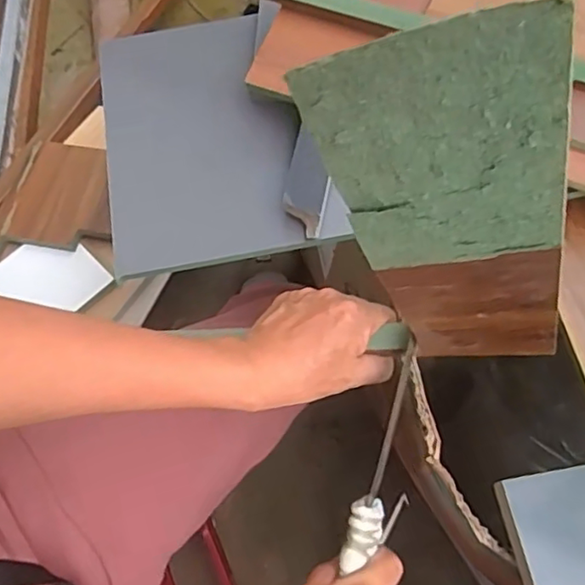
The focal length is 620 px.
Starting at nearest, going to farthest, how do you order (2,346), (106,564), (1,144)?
(2,346) < (106,564) < (1,144)

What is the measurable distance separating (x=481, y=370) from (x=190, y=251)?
612 mm

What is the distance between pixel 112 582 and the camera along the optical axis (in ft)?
1.329

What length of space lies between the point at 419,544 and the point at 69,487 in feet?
2.188

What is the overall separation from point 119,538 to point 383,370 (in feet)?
0.670

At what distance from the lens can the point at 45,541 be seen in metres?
0.376

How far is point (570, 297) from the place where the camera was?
428mm

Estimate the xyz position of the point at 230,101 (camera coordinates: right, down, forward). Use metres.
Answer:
(-0.051, -0.157, 0.510)

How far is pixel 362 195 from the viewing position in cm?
22.7

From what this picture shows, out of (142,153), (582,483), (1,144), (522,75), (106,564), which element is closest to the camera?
(522,75)

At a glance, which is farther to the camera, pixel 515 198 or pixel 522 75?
pixel 515 198

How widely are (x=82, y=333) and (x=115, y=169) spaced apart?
8.38 inches

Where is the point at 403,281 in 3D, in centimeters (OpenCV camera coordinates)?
(5.1, -0.5, 28.2)

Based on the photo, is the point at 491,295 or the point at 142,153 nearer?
the point at 491,295

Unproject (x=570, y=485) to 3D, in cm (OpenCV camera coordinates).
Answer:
(16.2, 11.3, 35.9)

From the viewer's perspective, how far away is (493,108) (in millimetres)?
180

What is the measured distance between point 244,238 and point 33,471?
209mm

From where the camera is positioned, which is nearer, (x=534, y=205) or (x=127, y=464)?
(x=534, y=205)

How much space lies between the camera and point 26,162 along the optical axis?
0.948 meters

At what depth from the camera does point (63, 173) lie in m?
0.926

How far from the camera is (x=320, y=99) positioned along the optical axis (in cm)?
18.4

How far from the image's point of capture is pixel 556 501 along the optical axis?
35.7 centimetres

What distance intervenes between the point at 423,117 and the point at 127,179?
13.52 inches
